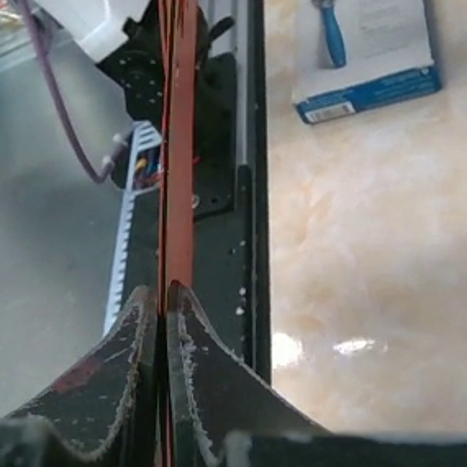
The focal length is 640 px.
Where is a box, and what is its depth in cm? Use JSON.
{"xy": [380, 4], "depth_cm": 54.7}
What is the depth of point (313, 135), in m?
0.550
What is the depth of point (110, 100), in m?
0.732
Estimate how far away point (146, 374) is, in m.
0.097
